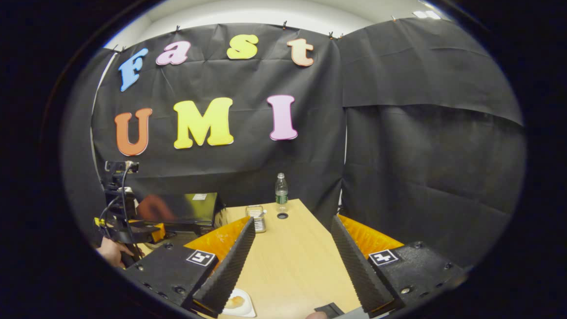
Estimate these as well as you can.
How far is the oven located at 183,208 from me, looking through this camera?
about 16 inches
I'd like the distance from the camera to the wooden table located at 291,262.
about 15 inches
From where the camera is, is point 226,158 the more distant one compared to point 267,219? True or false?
true
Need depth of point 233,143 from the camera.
about 34 inches
